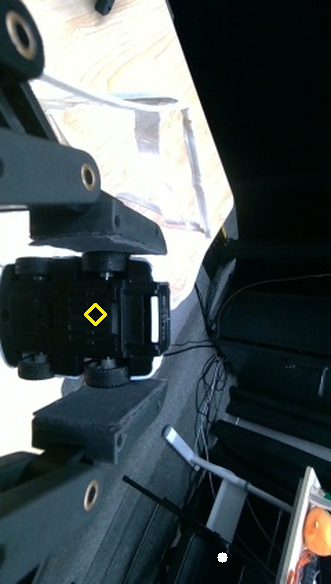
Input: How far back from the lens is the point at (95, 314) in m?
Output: approx. 0.09 meters
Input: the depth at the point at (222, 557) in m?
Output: approx. 1.25 meters
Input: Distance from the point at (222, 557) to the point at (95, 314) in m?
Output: approx. 1.63 meters
